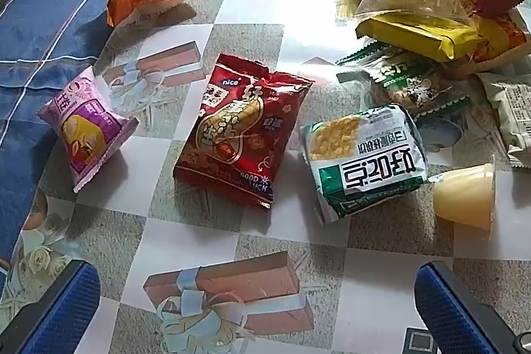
From the camera's view, compared with the pink packet @ (93, 132), is the red packet @ (234, 146) right or left? Format: JSON
=> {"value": "right"}
is a 5.3 in opening between the fingers wide enough for the red packet @ (234, 146)? Format: JSON
=> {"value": true}
